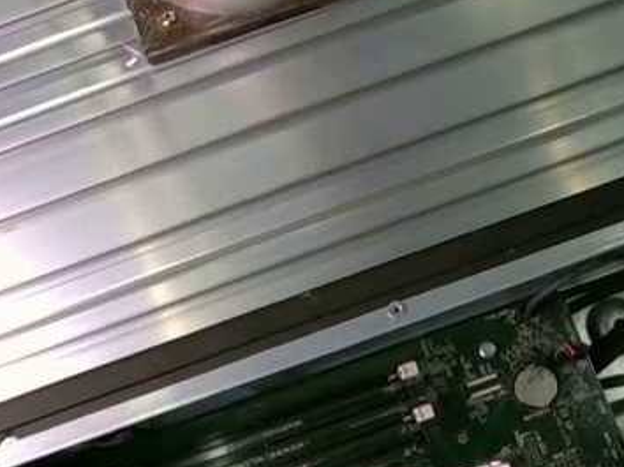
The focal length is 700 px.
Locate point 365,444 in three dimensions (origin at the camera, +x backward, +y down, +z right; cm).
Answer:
(-32.5, 10.0, 2.6)

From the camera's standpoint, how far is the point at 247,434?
0.33 meters

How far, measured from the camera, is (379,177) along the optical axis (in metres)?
0.39

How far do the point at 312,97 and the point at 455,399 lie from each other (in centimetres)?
18.6

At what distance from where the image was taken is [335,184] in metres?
0.39

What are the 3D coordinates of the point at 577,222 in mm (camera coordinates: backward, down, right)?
(-192, -3, 75)

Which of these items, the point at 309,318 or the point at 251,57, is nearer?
the point at 309,318

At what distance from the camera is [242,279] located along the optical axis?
0.39 m

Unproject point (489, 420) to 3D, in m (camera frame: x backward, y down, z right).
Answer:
(-0.323, 0.089, 0.084)

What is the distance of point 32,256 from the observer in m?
0.40

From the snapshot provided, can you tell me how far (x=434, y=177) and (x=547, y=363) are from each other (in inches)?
4.71

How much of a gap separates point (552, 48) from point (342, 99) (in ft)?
0.40

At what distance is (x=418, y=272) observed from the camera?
0.638ft

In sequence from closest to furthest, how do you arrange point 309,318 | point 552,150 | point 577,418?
point 309,318 → point 577,418 → point 552,150

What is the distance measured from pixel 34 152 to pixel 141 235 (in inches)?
3.29

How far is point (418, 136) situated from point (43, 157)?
0.709ft

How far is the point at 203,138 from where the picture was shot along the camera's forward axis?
406 millimetres

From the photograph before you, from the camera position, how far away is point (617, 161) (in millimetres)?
375

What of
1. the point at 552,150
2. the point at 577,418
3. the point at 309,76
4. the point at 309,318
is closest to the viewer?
the point at 309,318

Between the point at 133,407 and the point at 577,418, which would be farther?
the point at 577,418

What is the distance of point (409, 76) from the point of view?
400 millimetres

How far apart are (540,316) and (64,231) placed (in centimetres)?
26.4
